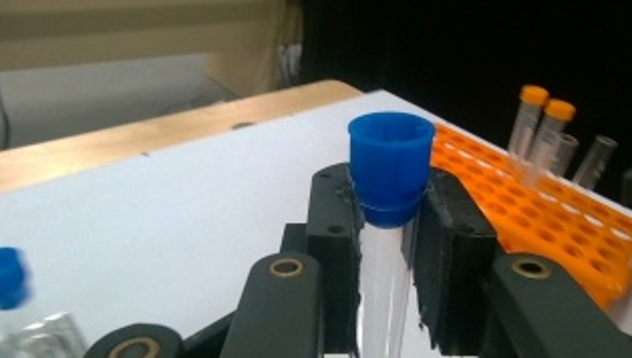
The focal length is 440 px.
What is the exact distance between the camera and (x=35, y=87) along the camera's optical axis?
68.17 inches

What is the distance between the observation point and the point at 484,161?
44.3cm

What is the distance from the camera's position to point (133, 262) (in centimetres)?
33.0

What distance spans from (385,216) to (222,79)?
7.271ft

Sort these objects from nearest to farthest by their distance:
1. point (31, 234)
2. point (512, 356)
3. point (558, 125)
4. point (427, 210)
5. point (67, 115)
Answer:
point (512, 356)
point (427, 210)
point (31, 234)
point (558, 125)
point (67, 115)

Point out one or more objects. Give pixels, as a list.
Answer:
- clear tube (379, 306)

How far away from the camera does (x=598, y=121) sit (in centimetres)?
94.7

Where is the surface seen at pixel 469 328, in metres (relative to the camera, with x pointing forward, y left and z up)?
(0.082, -0.030, -0.029)

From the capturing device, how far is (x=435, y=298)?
0.275 ft

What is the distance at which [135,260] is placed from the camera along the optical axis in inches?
13.04

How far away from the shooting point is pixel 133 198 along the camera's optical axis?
39.3cm

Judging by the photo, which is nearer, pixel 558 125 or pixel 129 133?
pixel 558 125

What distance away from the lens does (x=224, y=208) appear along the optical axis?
398 mm

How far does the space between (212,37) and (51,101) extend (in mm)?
684

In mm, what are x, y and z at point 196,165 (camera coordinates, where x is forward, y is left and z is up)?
(449, 120, 13)

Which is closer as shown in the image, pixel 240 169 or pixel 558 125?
pixel 558 125

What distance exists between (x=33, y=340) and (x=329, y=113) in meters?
0.464

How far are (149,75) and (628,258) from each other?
217.5 cm
